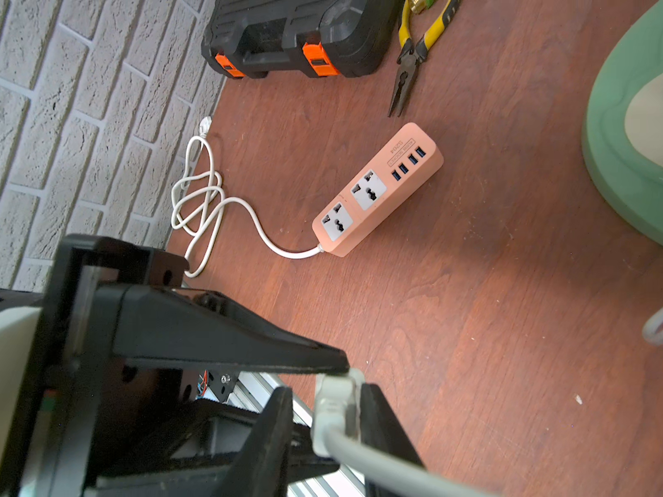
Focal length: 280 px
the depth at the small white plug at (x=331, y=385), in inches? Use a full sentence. In this image, the depth of the small white plug at (x=331, y=385) is roughly 3.6 in.
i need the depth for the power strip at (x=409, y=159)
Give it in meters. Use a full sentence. In camera coordinates, the power strip at (x=409, y=159) has a depth of 0.290 m.
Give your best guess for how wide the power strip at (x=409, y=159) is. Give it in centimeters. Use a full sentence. For the power strip at (x=409, y=159), the width is 5.7 cm.
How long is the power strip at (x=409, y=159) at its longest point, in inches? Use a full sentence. Based on the photo, the length of the power strip at (x=409, y=159) is estimated at 6.3 in.
